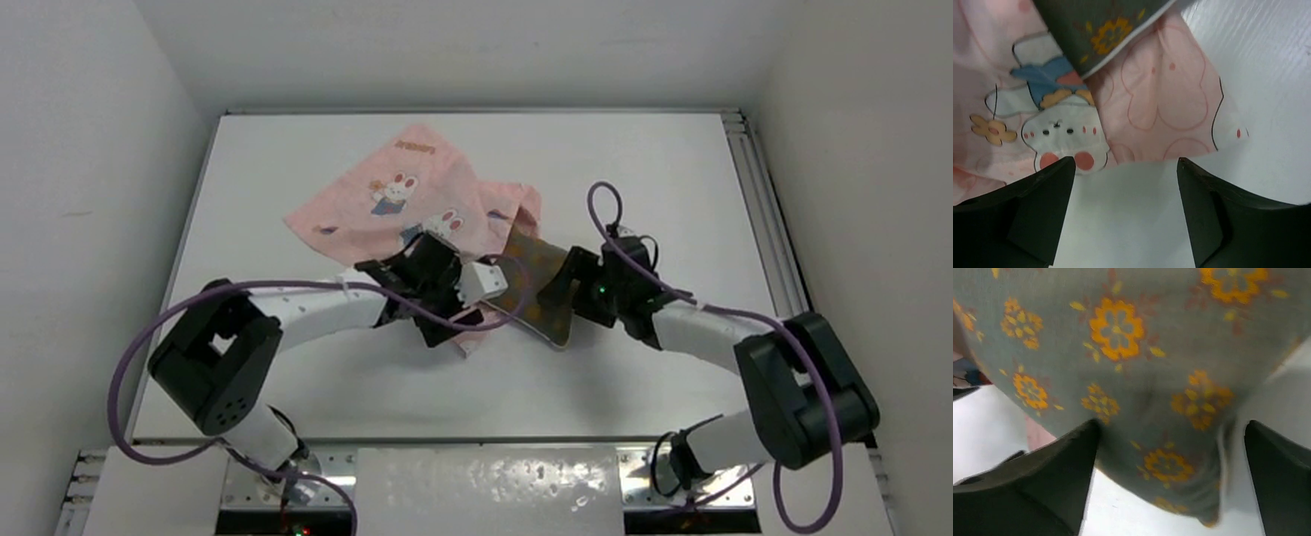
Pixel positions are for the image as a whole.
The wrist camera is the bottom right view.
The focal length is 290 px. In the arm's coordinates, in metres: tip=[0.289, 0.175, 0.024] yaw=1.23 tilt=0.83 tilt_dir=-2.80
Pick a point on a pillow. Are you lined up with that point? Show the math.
Pillow: pixel (1121, 330)
Spot straight below the gripper: (1171, 427)
Gap right in the picture ≈ 0.000 m
Gap up in the picture ≈ 0.052 m
Picture right, in the arm's axes = (cos(yaw), sin(yaw)) = (cos(1.23), sin(1.23)) = (0.334, 0.942)
Picture up, in the arm's axes = (-sin(yaw), cos(yaw)) = (-0.942, 0.334)
Move = gap right × picture right + gap up × picture up = 0.000 × (0.334, 0.942) + 0.052 × (-0.942, 0.334) = (-0.049, 0.017) m
Goal = tip + move = (0.289, 0.175) + (-0.049, 0.017) = (0.240, 0.192) m
Length of the move = √((-0.049)² + 0.017²) = 0.052 m
Lined up (within 0.02 m)? 0.052 ≥ 0.02, so no
